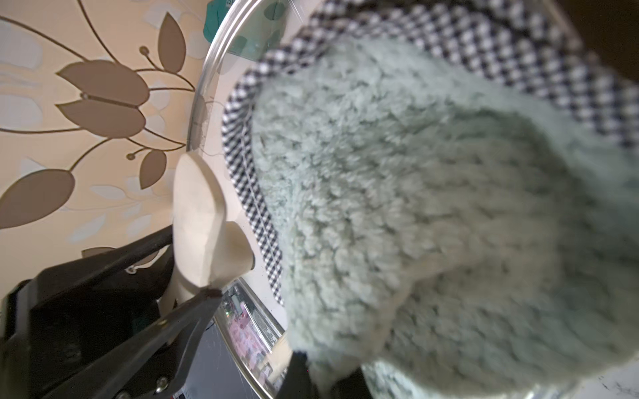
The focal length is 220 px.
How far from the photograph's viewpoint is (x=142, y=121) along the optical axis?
53.9 centimetres

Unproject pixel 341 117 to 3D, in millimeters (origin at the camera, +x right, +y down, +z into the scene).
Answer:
(7, -25, 76)

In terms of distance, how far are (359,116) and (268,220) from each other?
6.1cm

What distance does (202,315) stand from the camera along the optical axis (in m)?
0.139

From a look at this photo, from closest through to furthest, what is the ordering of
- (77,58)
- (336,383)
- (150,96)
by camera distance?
(336,383) → (77,58) → (150,96)

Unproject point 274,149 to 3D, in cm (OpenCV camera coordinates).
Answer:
(-1.9, -1.7, 8.7)

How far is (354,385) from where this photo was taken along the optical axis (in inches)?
2.46

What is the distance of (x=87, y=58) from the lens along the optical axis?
1.409 feet

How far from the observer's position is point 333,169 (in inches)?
3.05

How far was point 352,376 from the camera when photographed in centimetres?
6.4

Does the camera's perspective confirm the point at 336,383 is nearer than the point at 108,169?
Yes

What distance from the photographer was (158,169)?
0.615 metres

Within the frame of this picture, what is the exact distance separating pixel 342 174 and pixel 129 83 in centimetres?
63.7

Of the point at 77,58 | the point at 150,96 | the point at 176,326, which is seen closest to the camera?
the point at 176,326

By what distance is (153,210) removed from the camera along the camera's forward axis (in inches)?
26.09

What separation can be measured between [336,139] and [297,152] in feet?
0.052

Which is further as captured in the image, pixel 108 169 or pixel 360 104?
pixel 108 169

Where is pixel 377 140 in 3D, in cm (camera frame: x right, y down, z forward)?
(1.8, -1.7, 7.3)

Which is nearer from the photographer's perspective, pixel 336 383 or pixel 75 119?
pixel 336 383

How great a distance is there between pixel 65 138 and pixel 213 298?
1.928ft

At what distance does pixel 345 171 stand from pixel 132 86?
2.100 feet

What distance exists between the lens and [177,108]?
1.896 feet
